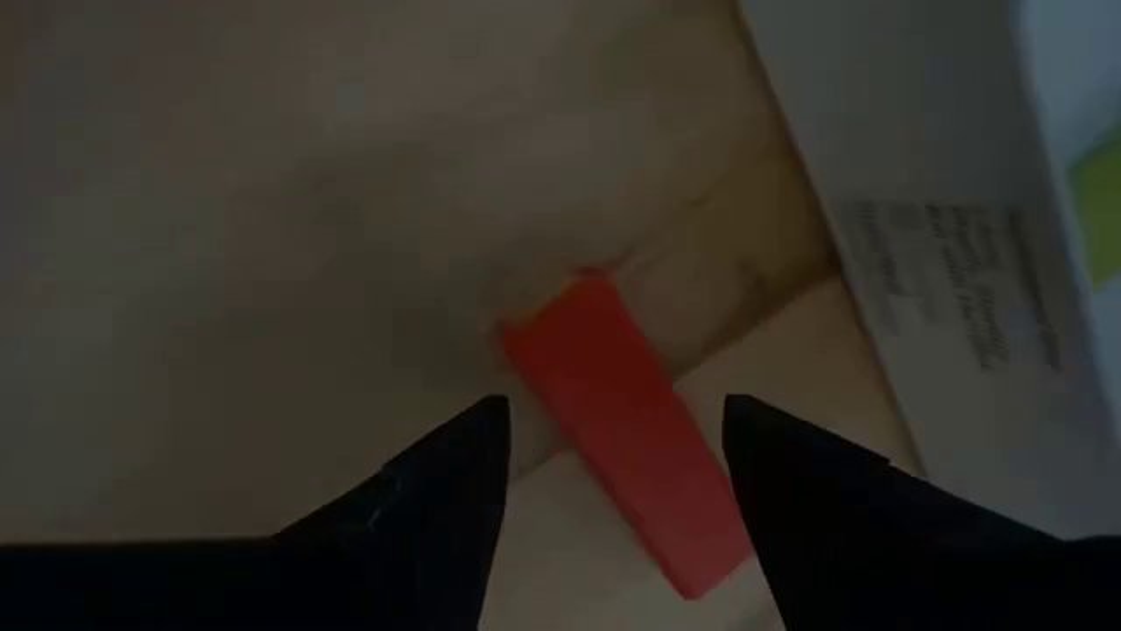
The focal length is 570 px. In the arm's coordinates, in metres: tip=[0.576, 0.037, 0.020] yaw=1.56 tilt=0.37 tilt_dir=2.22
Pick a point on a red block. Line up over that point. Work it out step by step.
Red block: at (613, 428)
Where the gripper would land: (596, 395)
Offset right in the picture ~ 0.005 m
Offset up in the picture ~ -0.008 m
Picture right, in the arm's axes = (cos(yaw), sin(yaw)) = (cos(1.56), sin(1.56)) = (0.011, 1.000)
Picture up, in the arm's axes = (-sin(yaw), cos(yaw)) = (-1.000, 0.011)
Move = offset right * picture right + offset up * picture up = 0.005 * (0.011, 1.000) + (-0.008) * (-1.000, 0.011) = (0.008, 0.005) m
Goal = tip + move = (0.576, 0.037) + (0.008, 0.005) = (0.584, 0.042) m
Distance to move = sqrt(0.008**2 + 0.005**2) = 0.009 m
Lined up to begin with (within 0.02 m)? 0.009 < 0.02, so yes
